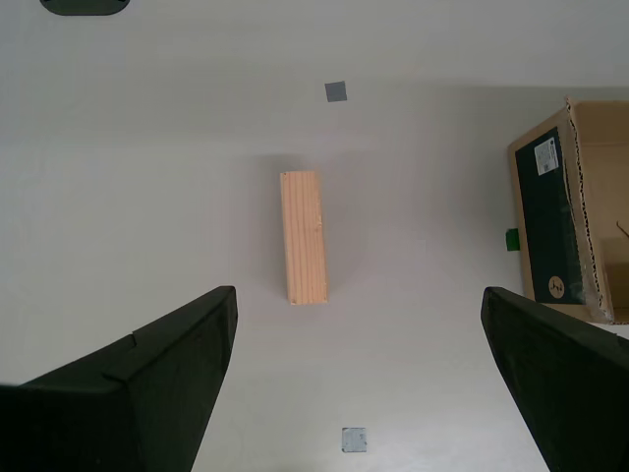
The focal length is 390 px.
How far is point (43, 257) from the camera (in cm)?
39.7
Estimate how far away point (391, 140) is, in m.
0.44
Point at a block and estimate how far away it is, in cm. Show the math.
Location: (307, 267)
Opposite edges: (300, 171), (308, 302)
Size in pixels = √((308 - 300)² + (302 - 171)²) = 131 px
Actual size ≈ 12.2 cm
Distance from the camera = focal length × actual size / size in pixels = 390 × 12.2 / 131 = 36.3 cm
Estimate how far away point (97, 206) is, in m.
0.41
